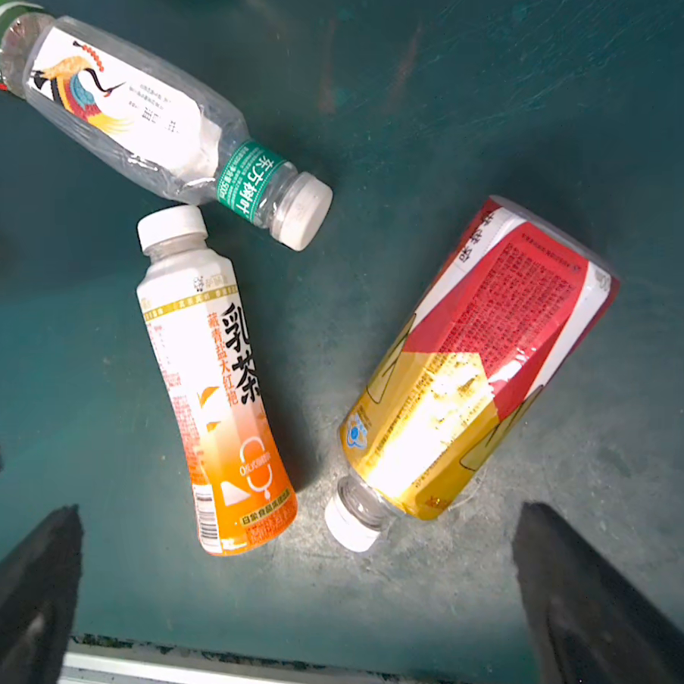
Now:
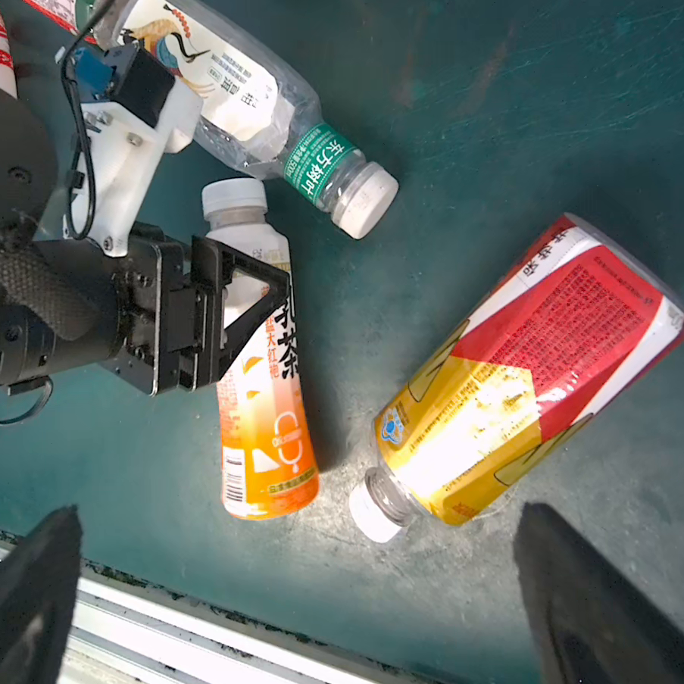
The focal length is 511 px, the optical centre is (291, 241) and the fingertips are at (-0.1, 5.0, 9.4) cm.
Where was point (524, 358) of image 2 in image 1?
[471, 342]
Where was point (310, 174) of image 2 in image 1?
[244, 193]
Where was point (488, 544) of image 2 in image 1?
[467, 531]
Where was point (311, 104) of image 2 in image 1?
[237, 123]
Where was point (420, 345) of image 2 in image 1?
[374, 346]
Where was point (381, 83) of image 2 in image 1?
[303, 93]
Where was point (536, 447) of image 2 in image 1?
[495, 427]
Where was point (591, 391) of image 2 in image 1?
[537, 363]
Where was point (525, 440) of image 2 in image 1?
[483, 423]
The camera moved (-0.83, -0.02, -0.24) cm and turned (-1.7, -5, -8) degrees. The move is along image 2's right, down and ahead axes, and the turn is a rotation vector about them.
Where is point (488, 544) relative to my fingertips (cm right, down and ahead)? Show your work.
Match in image 1: (467, 531)
Lens distortion: small, but non-square pixels can throw off triangulation
Depth by eye ≈ 28.7 cm
Right of the camera ≈ 11.1 cm
Down from the camera ≈ 16.0 cm
From the fingertips = (right, down, depth) - fingertips = (11.1, 16.0, 28.7) - (-0.1, 5.0, 9.4) = (11.2, 11.0, 19.3) cm
Between the fingers? no
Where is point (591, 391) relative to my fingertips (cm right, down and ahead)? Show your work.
Match in image 1: (537, 363)
Lens distortion: small, but non-square pixels can throw off triangulation
Depth by eye ≈ 21.1 cm
Right of the camera ≈ 12.4 cm
Down from the camera ≈ 5.8 cm
From the fingertips = (right, down, depth) - fingertips = (12.4, 5.8, 21.1) - (-0.1, 5.0, 9.4) = (12.5, 0.8, 11.7) cm
Between the fingers? no
